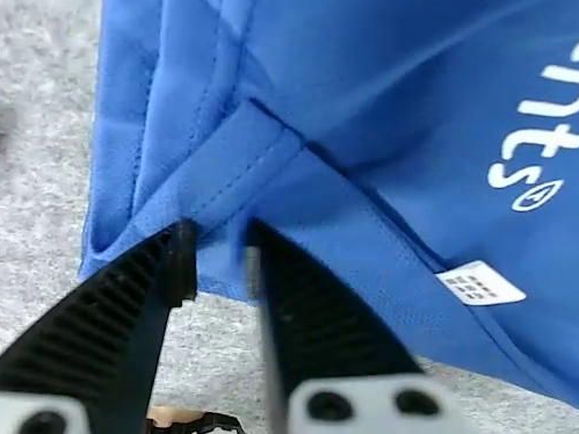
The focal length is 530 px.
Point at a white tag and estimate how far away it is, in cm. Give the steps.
Pixel: (475, 282)
Endpoints: (467, 303), (493, 270)
Size in pixels = √((493 − 467)² + (303 − 270)²) = 42 px
True size ≈ 1.3 cm
Depth = focal length × true size / size in pixels = 530 × 1.3 / 42 = 16.4 cm
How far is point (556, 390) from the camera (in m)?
0.18
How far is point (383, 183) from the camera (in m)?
0.13
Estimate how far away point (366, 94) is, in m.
0.12
